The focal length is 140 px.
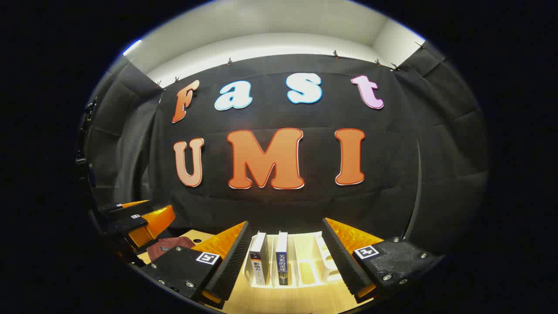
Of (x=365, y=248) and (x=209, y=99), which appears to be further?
(x=209, y=99)

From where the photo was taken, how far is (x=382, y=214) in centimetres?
59.6

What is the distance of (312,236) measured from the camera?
1.524ft

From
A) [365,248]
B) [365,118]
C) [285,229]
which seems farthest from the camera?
[285,229]

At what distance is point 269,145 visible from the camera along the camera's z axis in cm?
59.5

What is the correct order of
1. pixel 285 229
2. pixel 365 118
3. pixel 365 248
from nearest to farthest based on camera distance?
pixel 365 248 → pixel 365 118 → pixel 285 229

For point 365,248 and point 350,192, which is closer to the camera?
point 365,248

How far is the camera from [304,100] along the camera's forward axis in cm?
60.4

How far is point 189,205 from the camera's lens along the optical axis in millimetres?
669

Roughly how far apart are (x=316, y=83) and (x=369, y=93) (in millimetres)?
321

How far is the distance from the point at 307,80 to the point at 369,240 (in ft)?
2.540

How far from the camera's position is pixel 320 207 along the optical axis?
61.1cm

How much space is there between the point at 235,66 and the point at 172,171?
0.843 m

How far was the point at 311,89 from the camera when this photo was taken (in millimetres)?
607

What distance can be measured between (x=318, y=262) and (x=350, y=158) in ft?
1.696

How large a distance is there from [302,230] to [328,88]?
33.50 inches

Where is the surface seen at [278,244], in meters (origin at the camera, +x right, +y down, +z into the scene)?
(-0.002, 0.277, 0.339)

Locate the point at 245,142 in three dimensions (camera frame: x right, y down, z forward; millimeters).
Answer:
(-151, -93, 604)

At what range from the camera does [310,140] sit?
1.926ft

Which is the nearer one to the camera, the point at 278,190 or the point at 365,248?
the point at 365,248

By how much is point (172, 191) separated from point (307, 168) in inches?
32.70

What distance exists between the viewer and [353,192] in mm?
591

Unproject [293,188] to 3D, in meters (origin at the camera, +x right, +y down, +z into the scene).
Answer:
(0.060, 0.136, 0.597)
